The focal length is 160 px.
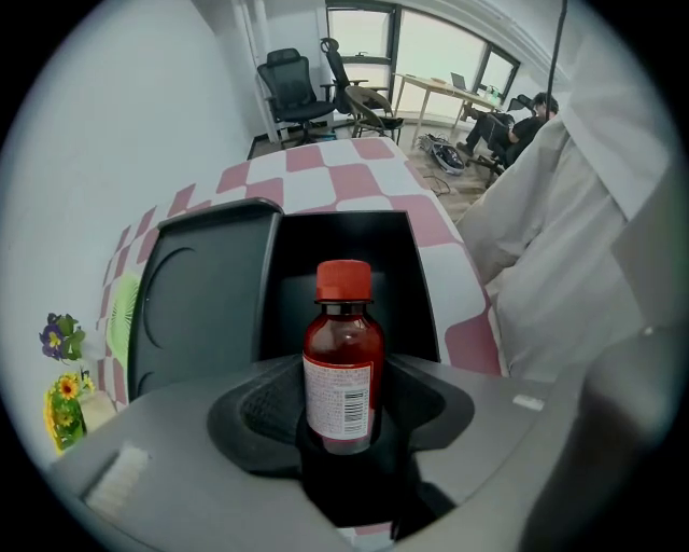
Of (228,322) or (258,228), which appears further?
(258,228)

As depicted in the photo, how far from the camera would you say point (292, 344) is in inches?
5.43

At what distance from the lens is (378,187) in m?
0.217

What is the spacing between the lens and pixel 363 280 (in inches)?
3.27

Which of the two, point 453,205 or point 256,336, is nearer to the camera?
point 256,336

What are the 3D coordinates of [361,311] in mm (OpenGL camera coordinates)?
(8, -19, -83)

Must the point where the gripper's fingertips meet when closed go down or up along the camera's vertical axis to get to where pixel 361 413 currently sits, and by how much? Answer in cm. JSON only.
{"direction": "down", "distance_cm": 2.0}

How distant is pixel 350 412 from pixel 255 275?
0.316 ft

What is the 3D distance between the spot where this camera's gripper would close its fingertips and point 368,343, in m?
0.040

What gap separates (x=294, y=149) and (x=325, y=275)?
319 mm

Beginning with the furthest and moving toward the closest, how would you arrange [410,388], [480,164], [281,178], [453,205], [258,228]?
1. [480,164]
2. [453,205]
3. [281,178]
4. [258,228]
5. [410,388]

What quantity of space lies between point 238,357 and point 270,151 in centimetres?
223.9

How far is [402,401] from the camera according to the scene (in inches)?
2.64

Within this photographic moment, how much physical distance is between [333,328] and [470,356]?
16.0cm

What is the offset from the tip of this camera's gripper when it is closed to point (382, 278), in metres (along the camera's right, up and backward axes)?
(0.029, 0.049, -0.051)

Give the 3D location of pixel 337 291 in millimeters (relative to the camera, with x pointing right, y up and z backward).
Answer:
(-4, -8, -79)

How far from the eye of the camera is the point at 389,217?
0.415ft

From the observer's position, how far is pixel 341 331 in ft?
0.249

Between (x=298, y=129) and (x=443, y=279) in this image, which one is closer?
(x=443, y=279)

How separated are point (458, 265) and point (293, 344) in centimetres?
19.9

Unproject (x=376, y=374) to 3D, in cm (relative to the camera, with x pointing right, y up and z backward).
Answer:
(1.6, -5.2, -7.6)

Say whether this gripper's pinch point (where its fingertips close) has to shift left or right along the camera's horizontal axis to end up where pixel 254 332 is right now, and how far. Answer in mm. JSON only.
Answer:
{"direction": "left", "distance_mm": 61}

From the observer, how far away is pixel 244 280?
0.313 feet

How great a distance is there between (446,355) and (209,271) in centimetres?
21.9

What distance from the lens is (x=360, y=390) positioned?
0.071 m

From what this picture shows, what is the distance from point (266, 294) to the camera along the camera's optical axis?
0.094 m

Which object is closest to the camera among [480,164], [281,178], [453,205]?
[281,178]
